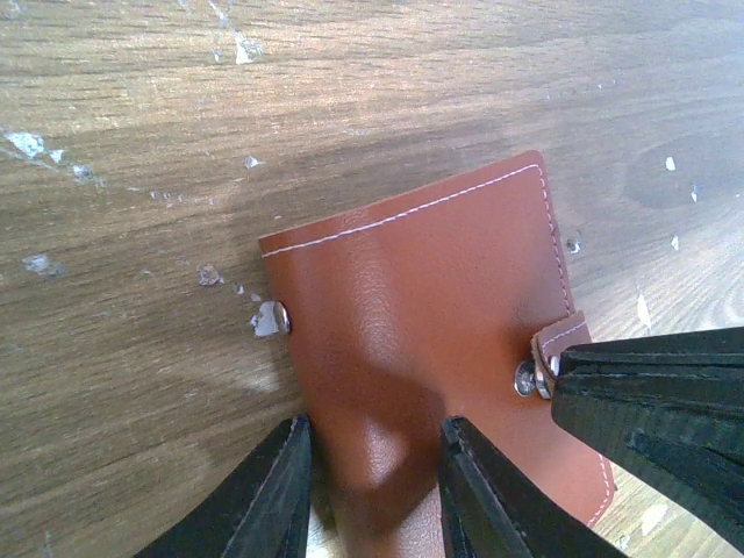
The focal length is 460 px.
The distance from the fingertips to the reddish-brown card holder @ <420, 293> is 1.3 inches.
